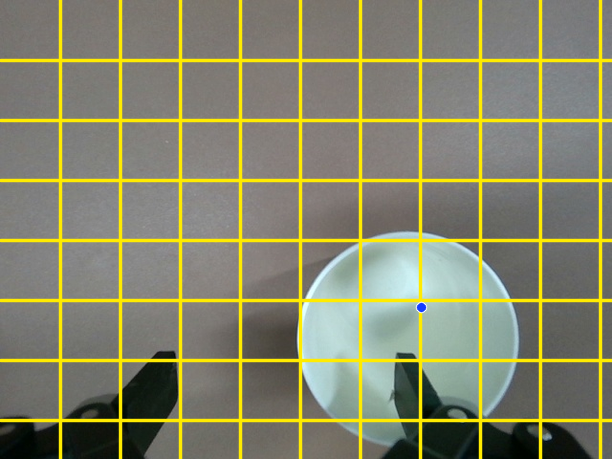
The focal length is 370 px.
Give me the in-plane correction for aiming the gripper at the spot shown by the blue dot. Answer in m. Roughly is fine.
0.07 m to the right; 0.02 m up
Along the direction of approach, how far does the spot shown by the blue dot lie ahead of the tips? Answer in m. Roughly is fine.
0.04 m
